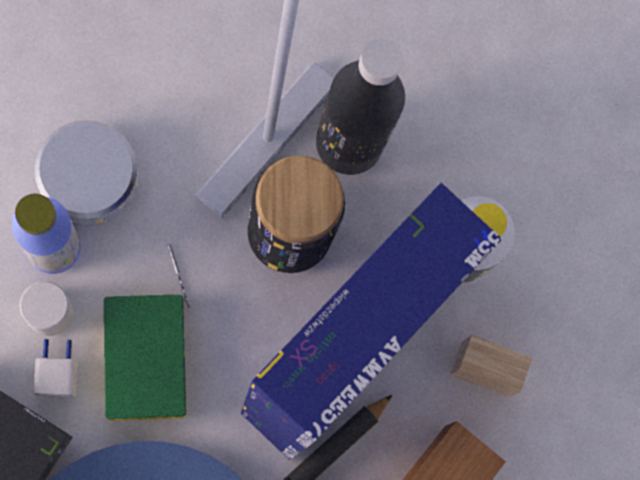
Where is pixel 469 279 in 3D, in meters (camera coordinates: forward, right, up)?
(1.213, 0.126, -0.033)

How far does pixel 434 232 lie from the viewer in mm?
959

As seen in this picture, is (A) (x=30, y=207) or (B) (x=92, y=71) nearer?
(A) (x=30, y=207)

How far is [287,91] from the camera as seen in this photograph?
49.30 inches

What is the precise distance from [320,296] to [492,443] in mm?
192

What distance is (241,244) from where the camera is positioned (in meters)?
1.234

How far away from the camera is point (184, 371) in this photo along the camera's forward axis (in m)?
1.184

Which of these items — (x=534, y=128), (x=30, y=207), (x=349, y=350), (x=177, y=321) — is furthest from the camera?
(x=534, y=128)

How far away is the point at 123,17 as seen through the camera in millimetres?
1265

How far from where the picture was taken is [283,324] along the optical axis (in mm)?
1224

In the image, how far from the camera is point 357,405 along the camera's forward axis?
121.5 centimetres

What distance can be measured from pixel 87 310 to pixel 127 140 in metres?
0.152

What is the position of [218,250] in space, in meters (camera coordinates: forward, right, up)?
(1.231, -0.087, -0.009)

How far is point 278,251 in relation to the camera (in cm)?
114.4

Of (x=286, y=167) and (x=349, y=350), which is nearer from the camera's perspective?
(x=349, y=350)

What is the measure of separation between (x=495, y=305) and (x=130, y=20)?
1.331ft

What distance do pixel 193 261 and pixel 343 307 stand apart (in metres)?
0.310
